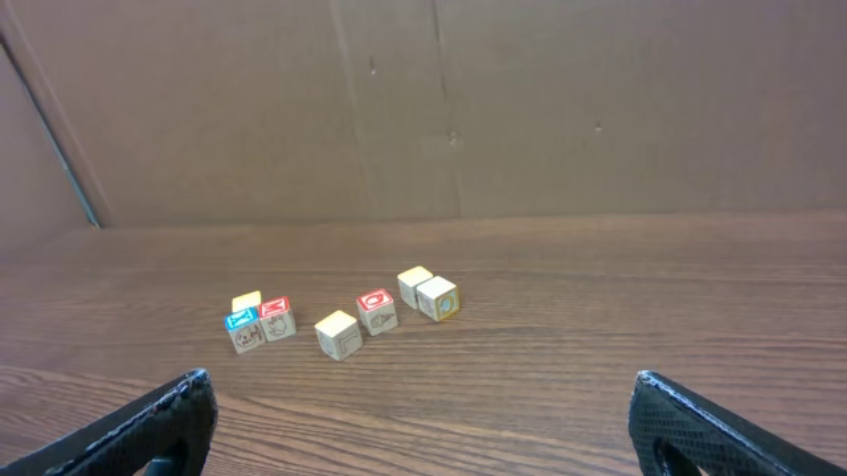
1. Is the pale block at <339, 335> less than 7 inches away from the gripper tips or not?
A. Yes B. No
B.
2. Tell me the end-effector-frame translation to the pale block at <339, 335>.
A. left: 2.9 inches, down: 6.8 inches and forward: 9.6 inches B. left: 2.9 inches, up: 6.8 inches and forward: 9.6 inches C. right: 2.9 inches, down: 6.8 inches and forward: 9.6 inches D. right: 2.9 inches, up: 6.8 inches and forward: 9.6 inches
A.
